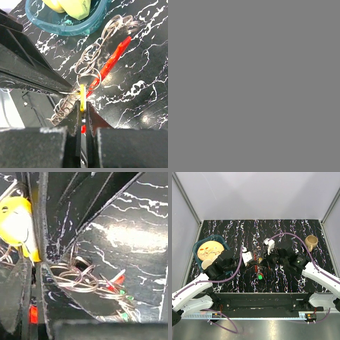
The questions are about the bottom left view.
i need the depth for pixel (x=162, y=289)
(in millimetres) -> 391
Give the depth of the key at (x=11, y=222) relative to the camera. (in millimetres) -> 141
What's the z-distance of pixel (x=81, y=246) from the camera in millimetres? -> 411
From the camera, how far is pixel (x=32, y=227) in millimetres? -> 150
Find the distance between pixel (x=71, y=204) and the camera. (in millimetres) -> 148
